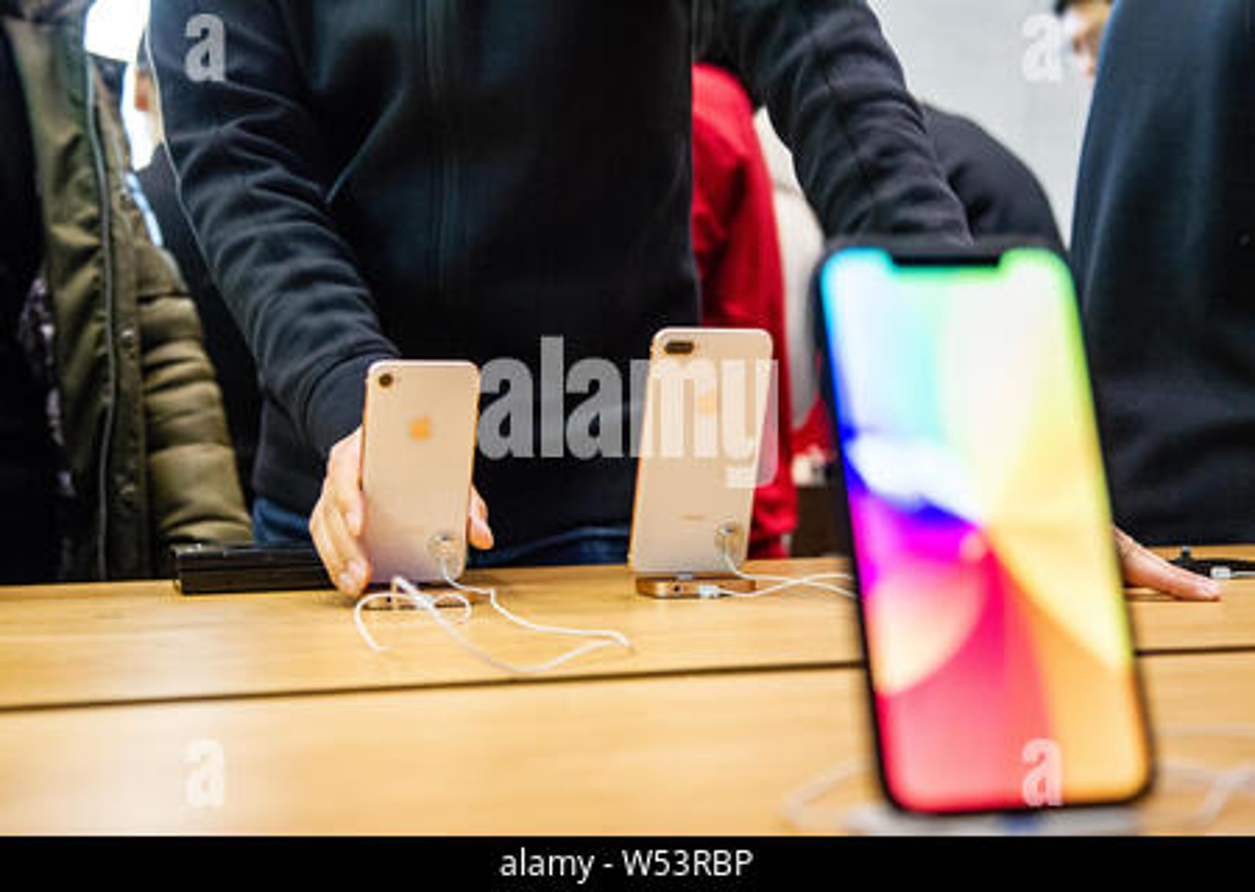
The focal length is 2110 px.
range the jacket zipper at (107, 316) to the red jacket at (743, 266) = 0.6 metres
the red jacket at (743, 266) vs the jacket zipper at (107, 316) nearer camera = the jacket zipper
